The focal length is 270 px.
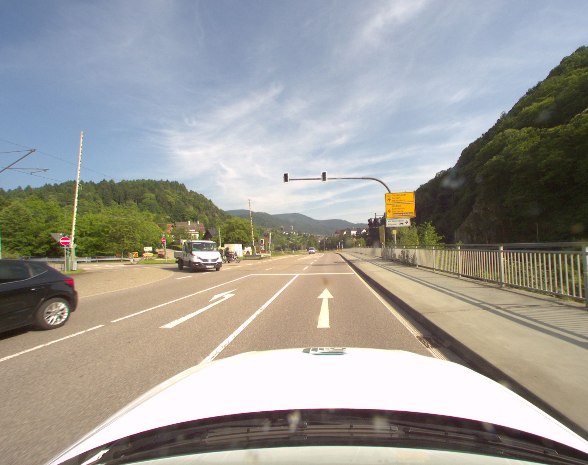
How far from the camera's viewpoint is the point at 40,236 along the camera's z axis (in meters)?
61.7

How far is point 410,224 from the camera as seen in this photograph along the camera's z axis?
19.3 metres

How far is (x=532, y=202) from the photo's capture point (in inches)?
2710

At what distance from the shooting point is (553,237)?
6262 cm

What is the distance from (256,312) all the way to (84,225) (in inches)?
2705

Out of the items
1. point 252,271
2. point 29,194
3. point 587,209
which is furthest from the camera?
point 29,194

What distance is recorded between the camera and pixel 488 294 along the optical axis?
20.4 ft

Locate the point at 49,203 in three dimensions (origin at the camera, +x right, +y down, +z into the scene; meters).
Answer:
(-60.54, -6.99, 73.94)

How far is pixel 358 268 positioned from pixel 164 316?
38.5 ft

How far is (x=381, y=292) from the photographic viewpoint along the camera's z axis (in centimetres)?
852

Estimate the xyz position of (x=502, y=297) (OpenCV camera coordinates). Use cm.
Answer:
(484, 148, 563)

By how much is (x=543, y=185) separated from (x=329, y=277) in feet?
300

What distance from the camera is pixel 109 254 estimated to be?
5800cm

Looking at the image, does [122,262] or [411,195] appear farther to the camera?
[122,262]

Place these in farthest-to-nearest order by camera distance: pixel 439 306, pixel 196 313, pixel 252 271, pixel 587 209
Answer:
pixel 587 209 > pixel 252 271 > pixel 196 313 > pixel 439 306

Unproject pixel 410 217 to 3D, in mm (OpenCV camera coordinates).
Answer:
(8991, -1136, 19578)

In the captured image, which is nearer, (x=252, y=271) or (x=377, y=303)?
(x=377, y=303)

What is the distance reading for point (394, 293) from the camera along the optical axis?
729 centimetres

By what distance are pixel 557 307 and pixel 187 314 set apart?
25.7 ft

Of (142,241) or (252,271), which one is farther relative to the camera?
(142,241)

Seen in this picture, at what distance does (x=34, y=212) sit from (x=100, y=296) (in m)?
84.8

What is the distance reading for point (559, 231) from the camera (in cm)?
6293

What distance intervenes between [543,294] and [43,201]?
4482 inches
